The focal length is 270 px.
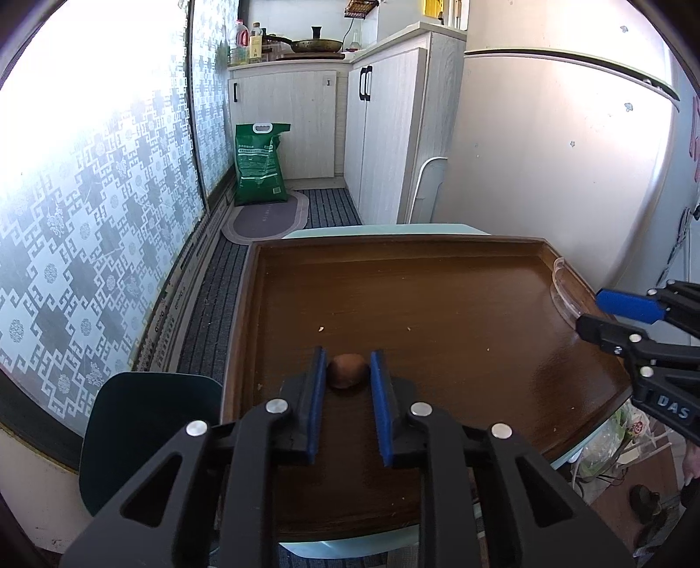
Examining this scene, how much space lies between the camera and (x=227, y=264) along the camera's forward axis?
2.909 feet

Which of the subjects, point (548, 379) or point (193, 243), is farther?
point (193, 243)

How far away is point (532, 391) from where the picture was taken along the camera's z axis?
116 mm

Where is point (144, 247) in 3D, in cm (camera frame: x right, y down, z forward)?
(-47.5, -9.8, 49.1)

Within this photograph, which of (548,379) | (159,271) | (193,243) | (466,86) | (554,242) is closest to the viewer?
(548,379)

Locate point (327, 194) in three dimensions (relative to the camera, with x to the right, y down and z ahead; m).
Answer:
(-0.105, -0.498, 1.347)

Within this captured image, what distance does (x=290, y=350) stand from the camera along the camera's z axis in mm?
135

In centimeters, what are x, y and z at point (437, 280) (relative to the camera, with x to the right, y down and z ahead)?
(6.3, -0.6, 18.2)

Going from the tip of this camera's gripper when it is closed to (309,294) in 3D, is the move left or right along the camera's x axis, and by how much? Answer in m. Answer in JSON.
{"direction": "left", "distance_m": 0.024}

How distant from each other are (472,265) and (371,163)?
2.384ft

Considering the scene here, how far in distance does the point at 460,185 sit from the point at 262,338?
46.1 cm

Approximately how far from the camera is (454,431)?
65mm

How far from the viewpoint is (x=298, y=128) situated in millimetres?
1153

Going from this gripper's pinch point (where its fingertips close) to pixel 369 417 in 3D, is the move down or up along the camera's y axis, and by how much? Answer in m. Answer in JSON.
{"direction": "down", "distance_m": 0.022}

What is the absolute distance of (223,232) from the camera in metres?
1.027

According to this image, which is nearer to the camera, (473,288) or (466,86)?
(473,288)

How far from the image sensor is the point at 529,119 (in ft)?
0.767

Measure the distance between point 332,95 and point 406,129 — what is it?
84.6 cm

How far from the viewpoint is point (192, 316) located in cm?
70.0

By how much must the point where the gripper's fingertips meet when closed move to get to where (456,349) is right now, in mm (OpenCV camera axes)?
(61, -1, 9)

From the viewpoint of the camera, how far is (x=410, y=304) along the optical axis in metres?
0.164

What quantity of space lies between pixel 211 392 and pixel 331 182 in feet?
4.317

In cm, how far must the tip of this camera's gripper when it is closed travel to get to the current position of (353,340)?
1.5

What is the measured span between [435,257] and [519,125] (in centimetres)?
26.2

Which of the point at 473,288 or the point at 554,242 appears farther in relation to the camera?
the point at 554,242

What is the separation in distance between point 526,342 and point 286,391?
0.480ft

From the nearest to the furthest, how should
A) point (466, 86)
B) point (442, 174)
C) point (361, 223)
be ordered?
point (466, 86) < point (442, 174) < point (361, 223)
